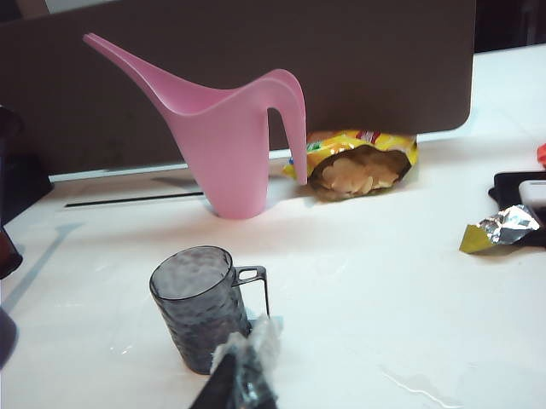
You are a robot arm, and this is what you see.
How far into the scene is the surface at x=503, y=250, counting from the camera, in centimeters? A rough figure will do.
The estimated depth of the surface at x=503, y=250 from the camera is 45 cm.
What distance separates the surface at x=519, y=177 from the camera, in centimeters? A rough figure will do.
The camera's distance to the surface at x=519, y=177 comes out to 56 cm.
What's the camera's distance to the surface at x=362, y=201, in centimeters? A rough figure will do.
From the look of it, the surface at x=362, y=201 is 60 cm from the camera.
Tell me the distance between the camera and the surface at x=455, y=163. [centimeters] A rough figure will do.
From where the picture was taken, the surface at x=455, y=163 is about 66 cm away.
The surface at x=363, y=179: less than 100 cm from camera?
Yep
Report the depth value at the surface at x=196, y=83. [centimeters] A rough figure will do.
The camera sees the surface at x=196, y=83 at a depth of 74 cm.
